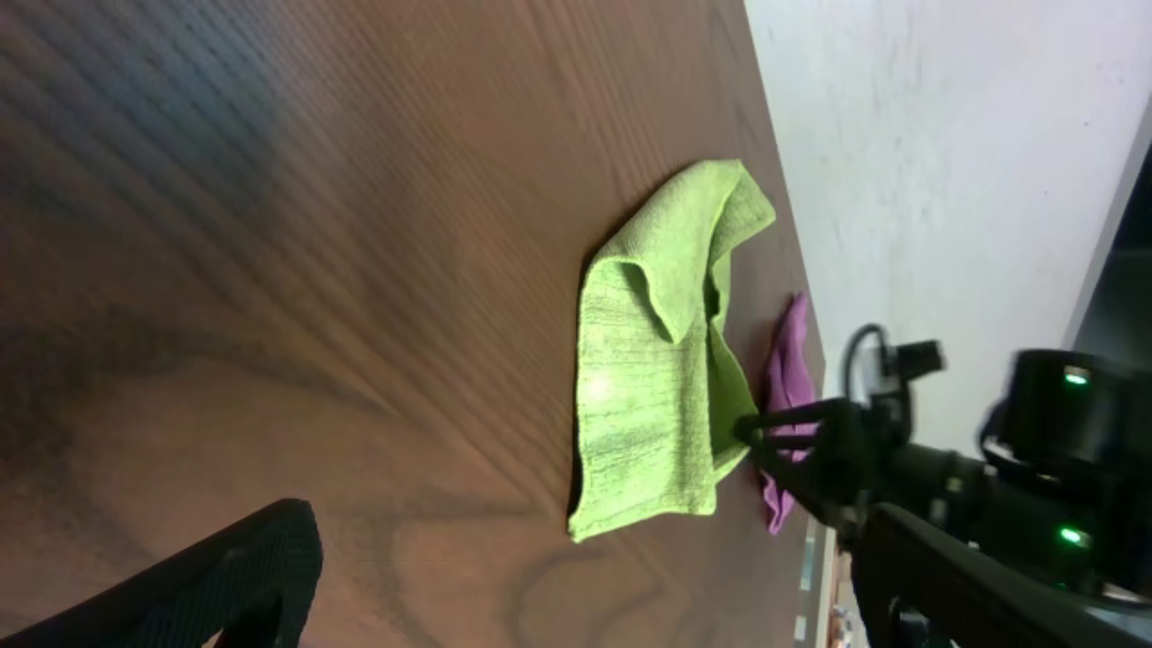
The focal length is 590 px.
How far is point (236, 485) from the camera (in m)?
0.16
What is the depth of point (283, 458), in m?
0.17
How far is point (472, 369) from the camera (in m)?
0.24
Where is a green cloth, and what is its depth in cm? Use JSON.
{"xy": [661, 386], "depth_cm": 38.3}
